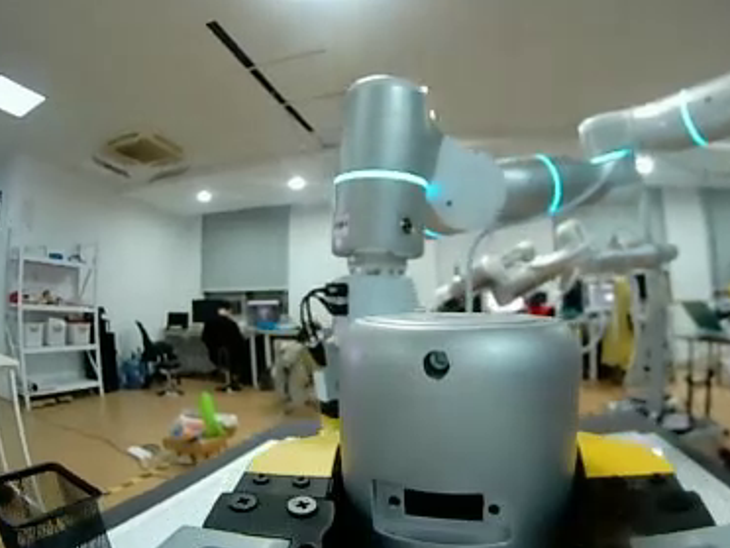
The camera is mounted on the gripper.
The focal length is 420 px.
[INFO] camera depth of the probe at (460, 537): 3 inches.
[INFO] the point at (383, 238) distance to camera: 15 inches.
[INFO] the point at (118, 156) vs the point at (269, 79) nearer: The point at (269, 79).
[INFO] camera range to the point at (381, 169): 15 inches.
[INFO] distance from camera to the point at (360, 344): 3 inches.
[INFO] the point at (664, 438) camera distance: 18 inches.
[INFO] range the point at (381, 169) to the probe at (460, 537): 14 inches.
